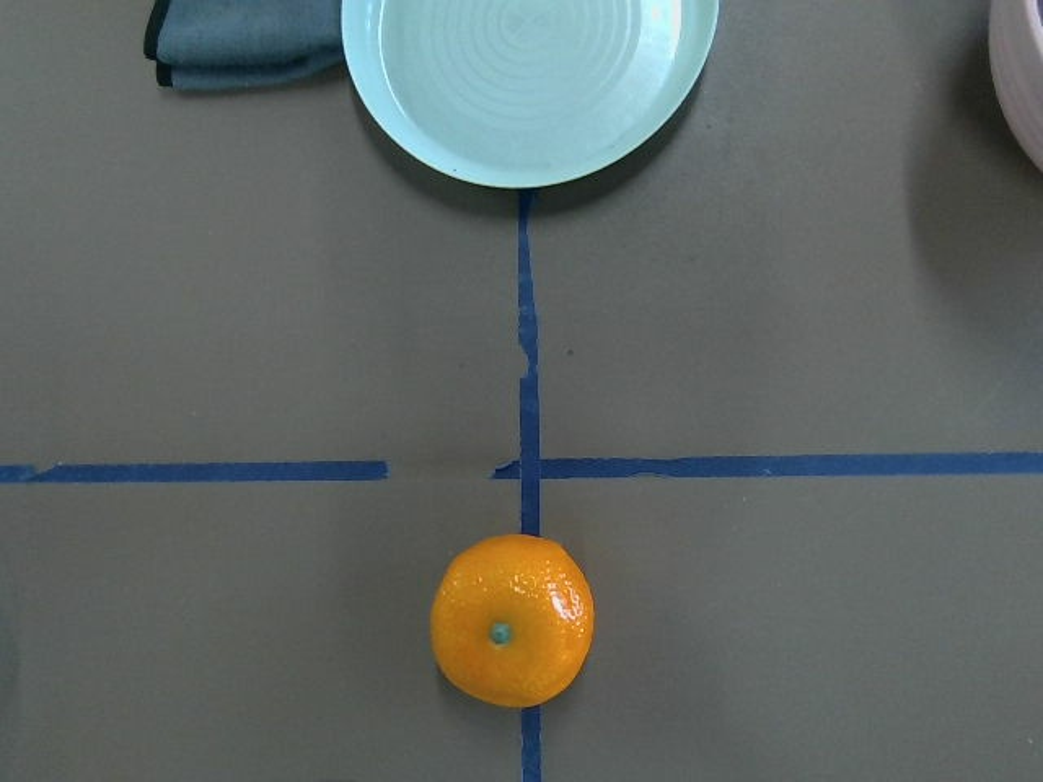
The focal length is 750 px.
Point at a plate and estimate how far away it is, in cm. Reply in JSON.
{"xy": [509, 93], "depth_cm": 38.4}
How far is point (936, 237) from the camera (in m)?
0.357
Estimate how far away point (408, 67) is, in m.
0.391
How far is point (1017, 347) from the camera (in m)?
0.349
